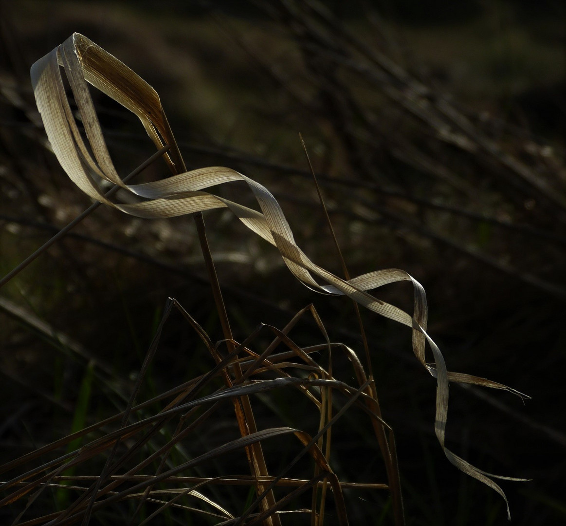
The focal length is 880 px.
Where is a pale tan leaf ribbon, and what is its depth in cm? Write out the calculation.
Position in the image: (197, 199)
Edge pixels: (34, 63), (510, 478)
Size in pixels = √((510 - 34)² + (478 - 63)²) = 632 px
True size ≈ 23.8 cm
Distance from the camera = focal length × true size / size in pixels = 880 × 23.8 / 632 = 33.1 cm
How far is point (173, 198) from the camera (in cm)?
32.5
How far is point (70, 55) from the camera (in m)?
0.326
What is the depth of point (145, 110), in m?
0.348
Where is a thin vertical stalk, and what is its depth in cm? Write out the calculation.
Position in the image: (378, 427)
Edge pixels: (301, 136), (403, 523)
Size in pixels = √((403 - 301)² + (523 - 136)²) = 400 px
True size ≈ 16.8 cm
Distance from the camera = focal length × true size / size in pixels = 880 × 16.8 / 400 = 37.0 cm
